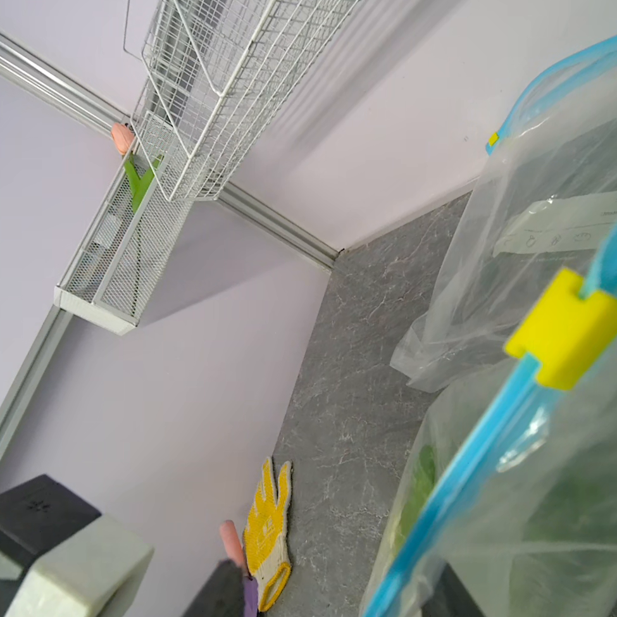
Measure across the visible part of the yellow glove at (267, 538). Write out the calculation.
True size: about 21.5 cm
Opposite edges: (267, 459), (267, 609)
Apparent size = 609 - 459 = 150 px
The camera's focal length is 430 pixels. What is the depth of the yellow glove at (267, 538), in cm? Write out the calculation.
Depth = focal length * true size / apparent size = 430 * 21.5 / 150 = 61.6 cm
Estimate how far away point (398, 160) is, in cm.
58.7
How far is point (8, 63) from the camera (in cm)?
63.0
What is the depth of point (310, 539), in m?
0.54
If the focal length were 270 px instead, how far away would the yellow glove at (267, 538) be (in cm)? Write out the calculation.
Depth = focal length * true size / apparent size = 270 * 21.5 / 150 = 38.7 cm
